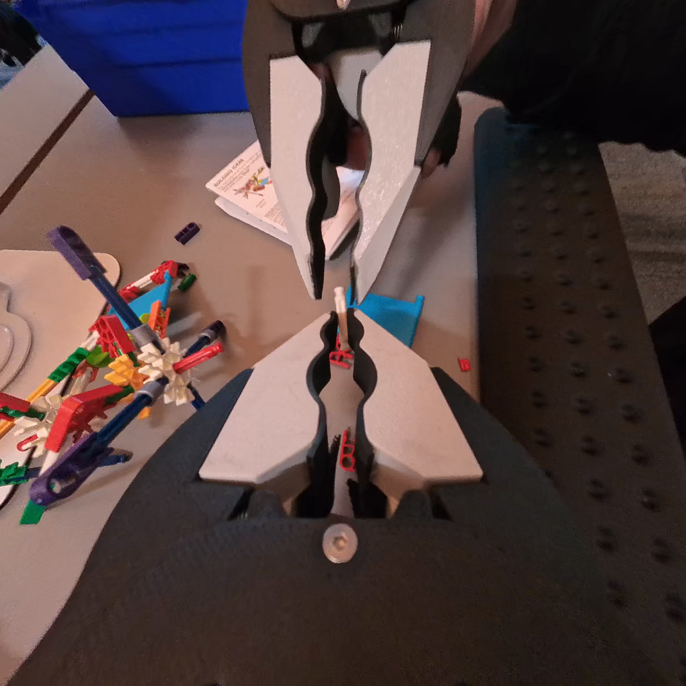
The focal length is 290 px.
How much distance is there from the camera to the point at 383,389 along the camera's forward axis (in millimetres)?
86

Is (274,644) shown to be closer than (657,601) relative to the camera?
Yes

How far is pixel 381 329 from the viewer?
0.115 metres

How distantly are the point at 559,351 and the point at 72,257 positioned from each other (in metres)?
0.263

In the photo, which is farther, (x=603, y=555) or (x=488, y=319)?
(x=488, y=319)

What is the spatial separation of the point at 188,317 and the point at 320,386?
0.185 meters

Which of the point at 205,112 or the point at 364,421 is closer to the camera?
the point at 364,421

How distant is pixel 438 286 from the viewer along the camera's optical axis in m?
0.227

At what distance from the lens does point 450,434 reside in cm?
7.3

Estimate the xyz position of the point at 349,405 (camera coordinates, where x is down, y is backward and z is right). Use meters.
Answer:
(0.043, -0.198, 0.004)

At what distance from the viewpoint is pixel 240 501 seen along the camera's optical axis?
5.9 centimetres

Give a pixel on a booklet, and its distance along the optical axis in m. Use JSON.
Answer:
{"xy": [252, 193], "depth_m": 0.264}

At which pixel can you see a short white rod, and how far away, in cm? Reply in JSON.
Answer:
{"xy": [339, 303], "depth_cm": 14.2}

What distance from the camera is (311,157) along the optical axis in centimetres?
13.0

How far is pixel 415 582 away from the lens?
0.146ft

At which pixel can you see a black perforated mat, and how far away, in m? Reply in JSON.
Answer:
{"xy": [557, 334], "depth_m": 0.182}

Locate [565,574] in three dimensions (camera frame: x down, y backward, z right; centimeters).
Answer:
(3.9, -4.9, 3.8)

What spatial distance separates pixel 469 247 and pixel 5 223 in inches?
18.89

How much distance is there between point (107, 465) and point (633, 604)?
29.6 centimetres

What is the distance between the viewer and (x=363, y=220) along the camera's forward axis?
0.418ft
